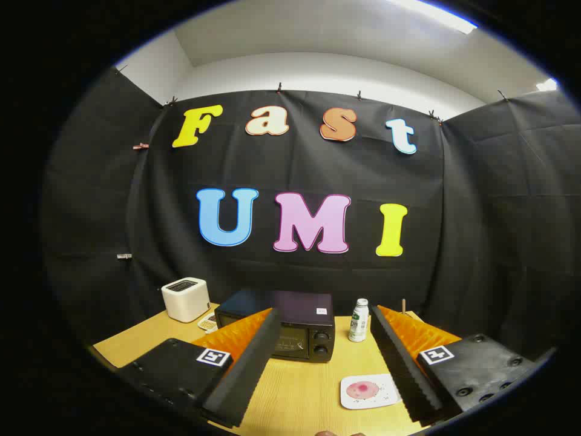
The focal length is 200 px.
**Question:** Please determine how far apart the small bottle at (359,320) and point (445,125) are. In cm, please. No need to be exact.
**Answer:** Straight-line distance, the small bottle at (359,320) to point (445,125): 150 cm.

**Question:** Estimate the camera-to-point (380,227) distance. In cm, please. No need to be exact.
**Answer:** From the viewpoint of this photo, point (380,227) is 92 cm away.

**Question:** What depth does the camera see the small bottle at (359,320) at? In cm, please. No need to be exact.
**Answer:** Seen from the camera, the small bottle at (359,320) lies at a depth of 54 cm.

